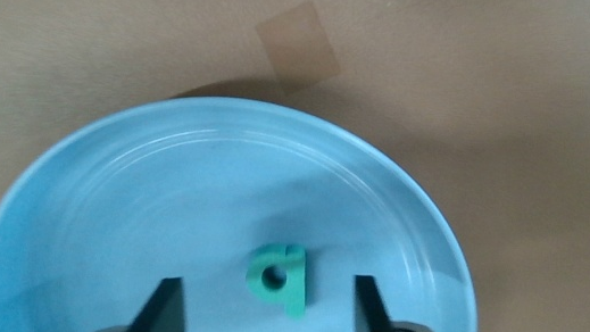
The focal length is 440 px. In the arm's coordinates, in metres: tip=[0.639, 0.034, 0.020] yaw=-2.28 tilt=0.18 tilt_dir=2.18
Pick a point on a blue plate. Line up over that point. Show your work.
Blue plate: pixel (99, 192)
Spot straight below the gripper: (273, 270)
Gap right in the picture ≈ -0.069 m
Gap up in the picture ≈ 0.034 m
Picture right, in the arm's axes = (cos(yaw), sin(yaw)) = (cos(-2.28), sin(-2.28)) = (-0.651, -0.759)
Picture up, in the arm's axes = (-sin(yaw), cos(yaw)) = (0.759, -0.651)
Move = gap right × picture right + gap up × picture up = -0.069 × (-0.651, -0.759) + 0.034 × (0.759, -0.651) = (0.071, 0.030) m
Goal = tip + move = (0.639, 0.034) + (0.071, 0.030) = (0.710, 0.064) m
Length of the move = √(0.071² + 0.030²) = 0.077 m
Lined up before moving (within 0.02 m)? 0.077 ≥ 0.02, so no
